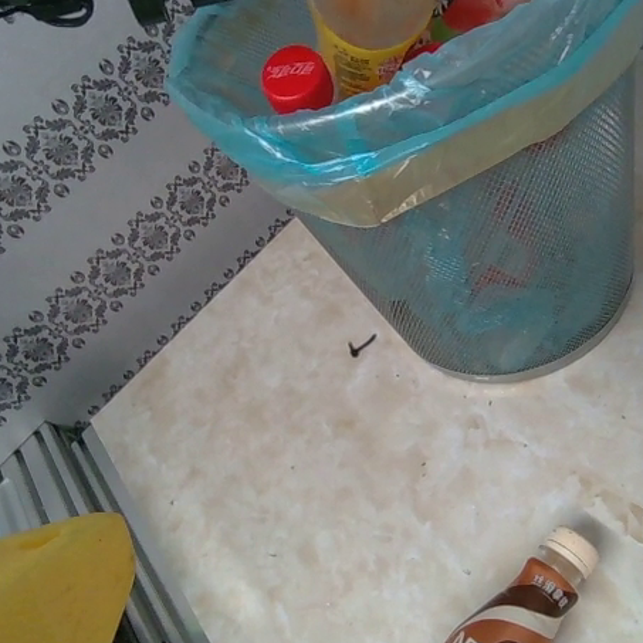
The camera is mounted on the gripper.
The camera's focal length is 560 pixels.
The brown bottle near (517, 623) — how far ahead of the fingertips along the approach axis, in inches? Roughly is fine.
~6 inches
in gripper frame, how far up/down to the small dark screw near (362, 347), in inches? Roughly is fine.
Down: 7 inches
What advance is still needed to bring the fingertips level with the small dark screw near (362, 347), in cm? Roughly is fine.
~40 centimeters
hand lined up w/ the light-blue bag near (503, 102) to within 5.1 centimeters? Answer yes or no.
No
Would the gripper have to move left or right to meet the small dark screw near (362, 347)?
Left
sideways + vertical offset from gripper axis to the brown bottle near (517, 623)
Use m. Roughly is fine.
Right: 0.06 meters / down: 0.21 meters
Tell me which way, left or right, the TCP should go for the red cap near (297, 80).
Left
